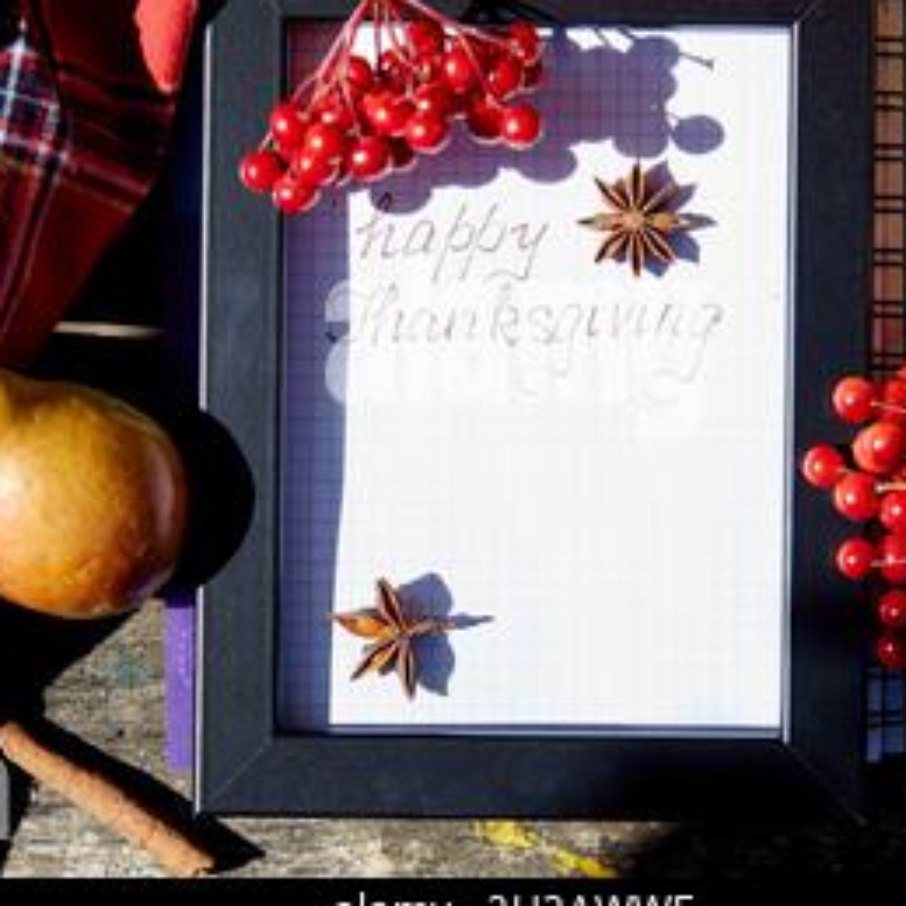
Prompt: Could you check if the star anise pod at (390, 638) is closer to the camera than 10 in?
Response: nope

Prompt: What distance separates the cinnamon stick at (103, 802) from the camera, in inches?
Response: around 25.2 in

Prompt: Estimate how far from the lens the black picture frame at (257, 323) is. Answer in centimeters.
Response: around 60.7 cm

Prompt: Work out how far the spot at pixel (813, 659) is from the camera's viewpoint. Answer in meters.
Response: around 0.608 m

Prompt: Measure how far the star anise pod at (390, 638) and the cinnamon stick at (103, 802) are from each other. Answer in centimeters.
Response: around 8.9 cm

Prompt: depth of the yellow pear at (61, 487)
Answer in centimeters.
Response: around 59.1 cm

